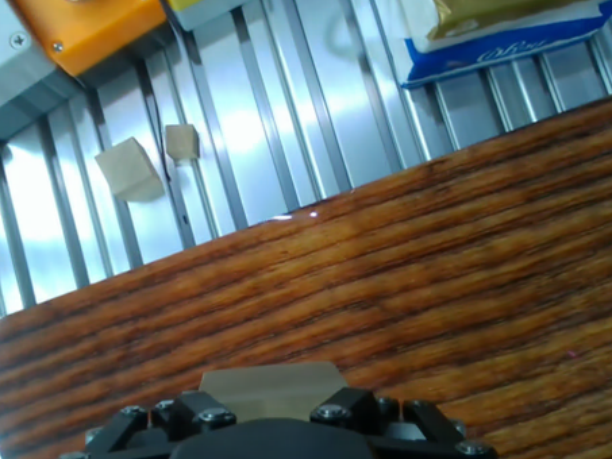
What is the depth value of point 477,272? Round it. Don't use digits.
forty-three centimetres
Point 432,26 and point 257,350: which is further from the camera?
point 257,350
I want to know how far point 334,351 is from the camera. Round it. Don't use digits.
forty-two centimetres
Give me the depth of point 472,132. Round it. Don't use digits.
forty-four centimetres
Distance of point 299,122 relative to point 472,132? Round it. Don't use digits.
twelve centimetres
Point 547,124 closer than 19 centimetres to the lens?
no
